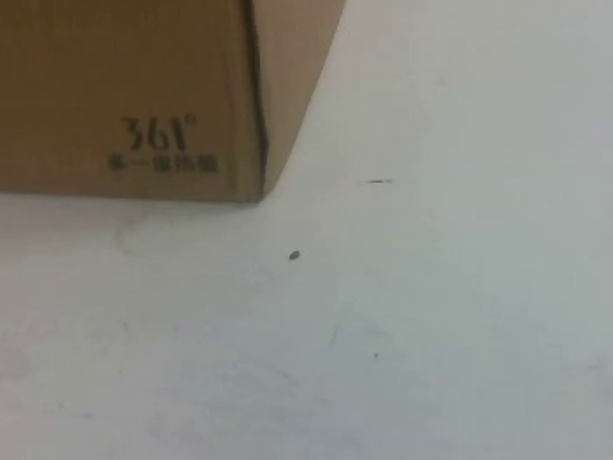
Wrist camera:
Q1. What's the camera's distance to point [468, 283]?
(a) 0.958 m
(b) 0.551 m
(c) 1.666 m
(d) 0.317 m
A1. (d)

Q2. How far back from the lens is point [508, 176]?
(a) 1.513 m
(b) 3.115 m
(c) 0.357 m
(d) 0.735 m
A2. (c)

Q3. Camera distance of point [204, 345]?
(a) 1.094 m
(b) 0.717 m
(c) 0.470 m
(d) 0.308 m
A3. (d)

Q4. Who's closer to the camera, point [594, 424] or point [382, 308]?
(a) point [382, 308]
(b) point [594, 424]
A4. (b)

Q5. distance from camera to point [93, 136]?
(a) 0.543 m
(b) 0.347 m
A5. (b)

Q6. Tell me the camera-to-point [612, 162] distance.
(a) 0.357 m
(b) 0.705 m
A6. (a)

